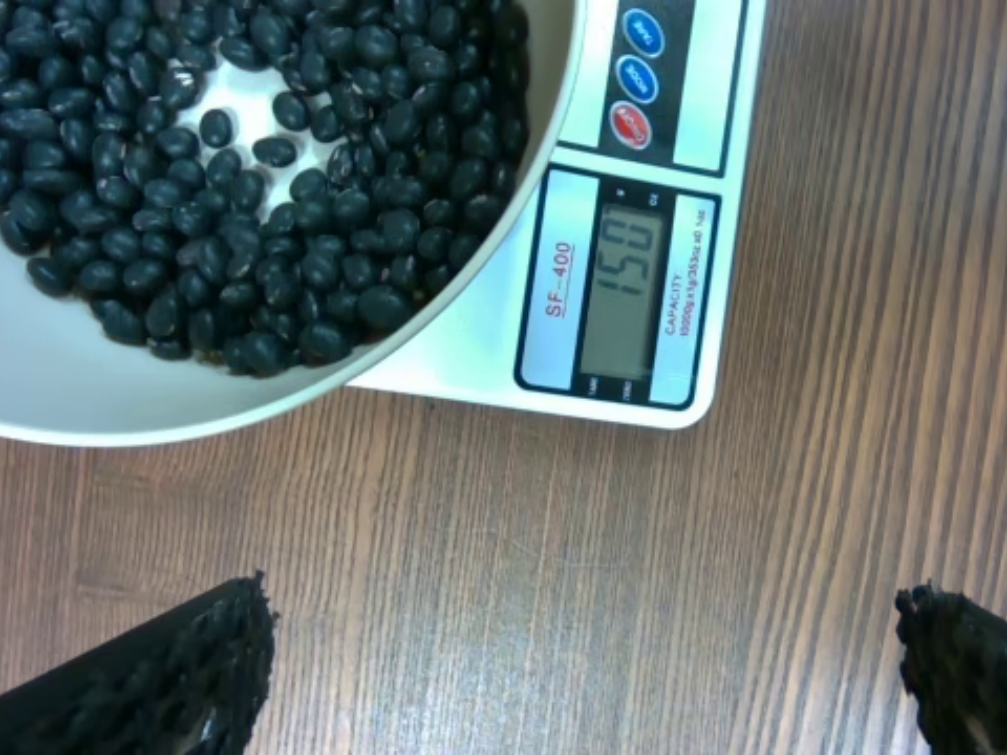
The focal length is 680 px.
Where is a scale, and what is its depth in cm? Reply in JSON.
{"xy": [575, 334], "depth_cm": 20.3}
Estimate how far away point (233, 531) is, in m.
0.216
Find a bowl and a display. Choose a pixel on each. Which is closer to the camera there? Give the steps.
Bowl: at (36, 380), depth: about 13.7 cm
Display: at (617, 336), depth: about 20.5 cm
Depths: 13.7 < 20.5
Closer: bowl
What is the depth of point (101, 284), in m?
0.164
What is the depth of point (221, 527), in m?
0.216
